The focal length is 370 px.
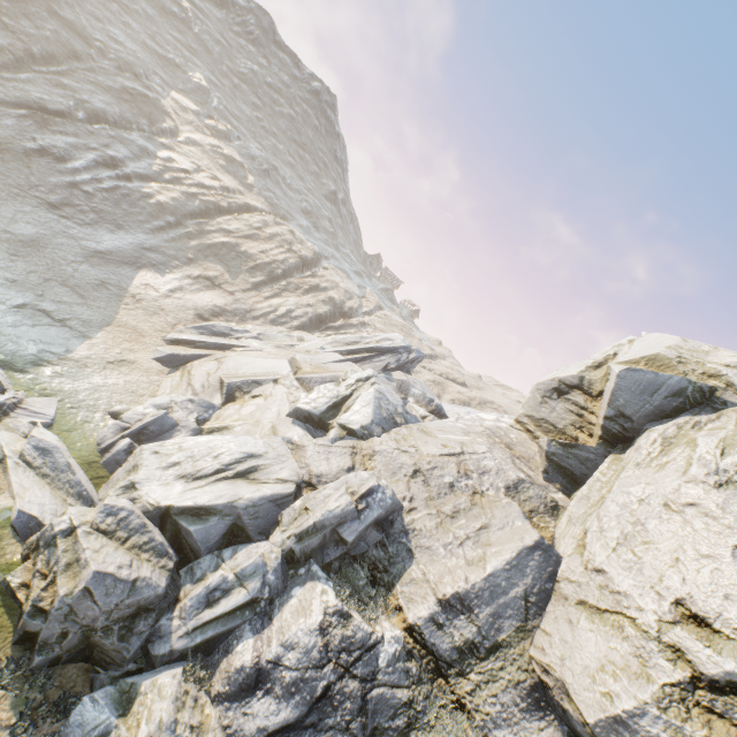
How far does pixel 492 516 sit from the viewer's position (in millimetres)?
13375

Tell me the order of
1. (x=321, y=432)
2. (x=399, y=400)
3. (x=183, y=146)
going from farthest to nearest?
(x=183, y=146), (x=399, y=400), (x=321, y=432)

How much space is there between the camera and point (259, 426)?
1795 centimetres

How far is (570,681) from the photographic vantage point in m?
8.88

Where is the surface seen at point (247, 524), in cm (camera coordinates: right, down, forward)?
(-411, 528, 1247)

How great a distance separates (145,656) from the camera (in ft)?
31.6

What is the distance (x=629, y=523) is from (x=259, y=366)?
19253mm

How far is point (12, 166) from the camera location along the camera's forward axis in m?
24.2

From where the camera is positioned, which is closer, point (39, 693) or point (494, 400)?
point (39, 693)

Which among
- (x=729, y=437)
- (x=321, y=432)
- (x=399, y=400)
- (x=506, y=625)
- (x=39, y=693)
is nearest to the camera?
(x=39, y=693)

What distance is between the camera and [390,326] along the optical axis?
49.8 meters

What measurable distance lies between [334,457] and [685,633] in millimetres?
11615

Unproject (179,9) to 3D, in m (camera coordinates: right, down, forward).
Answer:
(-32.96, -62.42, 64.12)

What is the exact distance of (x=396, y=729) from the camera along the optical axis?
9.04 m

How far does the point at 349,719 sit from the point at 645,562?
8544 mm

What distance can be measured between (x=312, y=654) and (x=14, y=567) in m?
8.11

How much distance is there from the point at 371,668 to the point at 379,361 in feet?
57.3

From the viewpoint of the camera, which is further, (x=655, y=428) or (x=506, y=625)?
(x=655, y=428)

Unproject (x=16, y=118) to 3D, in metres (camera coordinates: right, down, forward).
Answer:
(-24.69, -17.58, 25.86)

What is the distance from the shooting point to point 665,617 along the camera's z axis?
846cm

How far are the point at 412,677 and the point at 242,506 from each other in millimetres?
6967

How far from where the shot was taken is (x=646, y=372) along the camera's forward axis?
14227 millimetres

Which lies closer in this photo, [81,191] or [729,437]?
[729,437]
